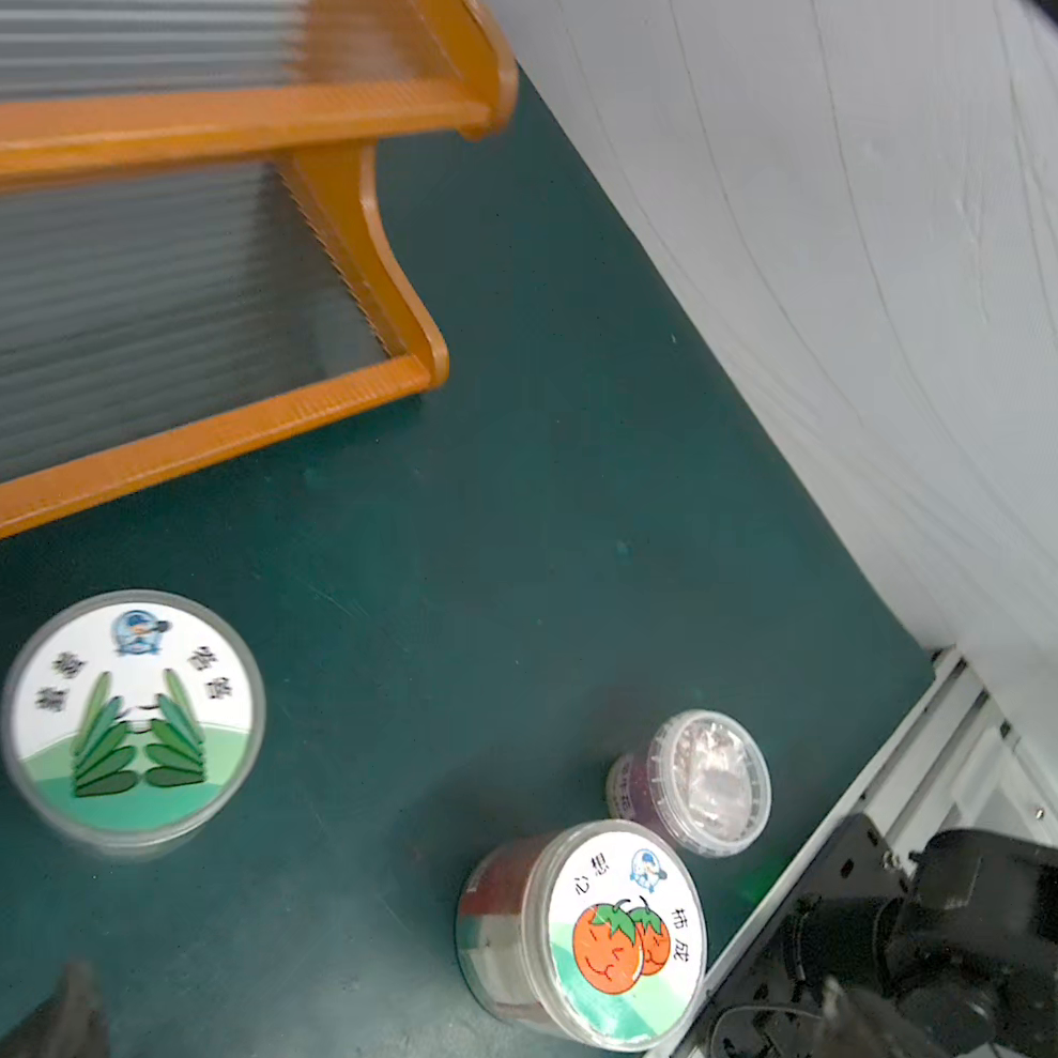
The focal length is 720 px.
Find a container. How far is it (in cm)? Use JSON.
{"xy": [582, 933], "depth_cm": 29.1}
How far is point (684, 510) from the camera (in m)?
0.53
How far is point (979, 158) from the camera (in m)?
0.47
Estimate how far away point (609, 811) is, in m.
0.41
